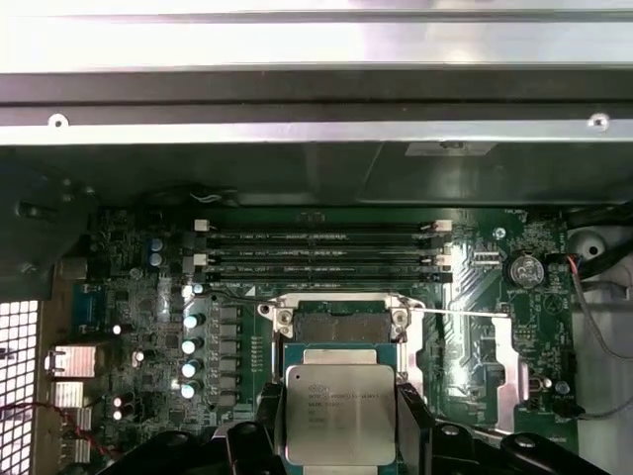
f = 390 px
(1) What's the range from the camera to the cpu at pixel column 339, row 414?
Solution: 0.144 m
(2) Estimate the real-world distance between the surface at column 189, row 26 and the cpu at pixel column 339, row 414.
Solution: 0.133 m
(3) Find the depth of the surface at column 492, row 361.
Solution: 0.237 m
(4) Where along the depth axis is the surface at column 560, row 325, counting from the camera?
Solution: 0.239 m
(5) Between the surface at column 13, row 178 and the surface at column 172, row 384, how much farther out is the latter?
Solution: 0.087 m
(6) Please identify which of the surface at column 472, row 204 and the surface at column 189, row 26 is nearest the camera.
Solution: the surface at column 189, row 26
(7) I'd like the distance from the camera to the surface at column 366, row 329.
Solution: 0.237 m
